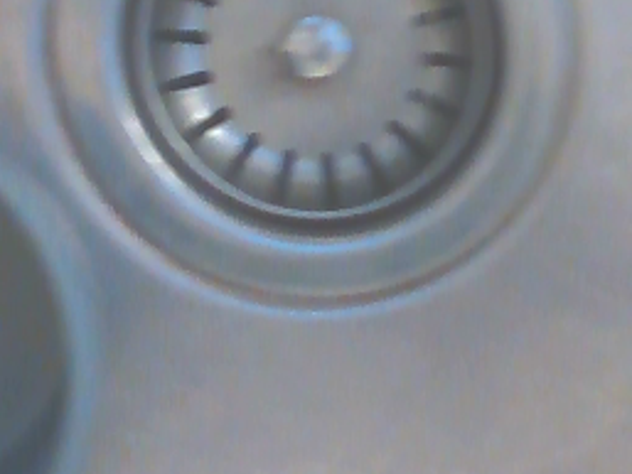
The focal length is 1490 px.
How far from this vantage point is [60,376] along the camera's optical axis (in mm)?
314

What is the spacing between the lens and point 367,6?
31.9 centimetres

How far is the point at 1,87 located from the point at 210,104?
4.3cm

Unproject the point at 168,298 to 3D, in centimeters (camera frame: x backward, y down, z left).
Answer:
(-32.4, 1.3, 3.1)

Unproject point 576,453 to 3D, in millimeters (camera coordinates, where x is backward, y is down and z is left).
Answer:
(-327, 47, -57)

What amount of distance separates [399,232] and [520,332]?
0.034 metres

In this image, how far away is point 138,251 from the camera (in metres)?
0.323

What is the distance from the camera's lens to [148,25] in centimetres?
31.9

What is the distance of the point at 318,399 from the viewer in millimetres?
327

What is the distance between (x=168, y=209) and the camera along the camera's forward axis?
0.322 meters

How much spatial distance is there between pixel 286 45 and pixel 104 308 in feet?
0.223

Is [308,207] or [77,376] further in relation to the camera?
[308,207]

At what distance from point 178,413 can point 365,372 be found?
0.041m

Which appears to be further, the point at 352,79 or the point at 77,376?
the point at 352,79

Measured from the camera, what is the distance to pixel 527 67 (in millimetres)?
320

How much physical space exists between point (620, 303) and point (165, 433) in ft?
0.335

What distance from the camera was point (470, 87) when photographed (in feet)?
1.053

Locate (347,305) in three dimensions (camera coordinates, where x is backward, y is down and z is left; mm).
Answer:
(-326, 15, -7)

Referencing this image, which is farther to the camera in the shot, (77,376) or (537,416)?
(537,416)

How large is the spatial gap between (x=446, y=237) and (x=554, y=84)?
0.041 m

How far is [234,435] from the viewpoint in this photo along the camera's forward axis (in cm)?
32.7
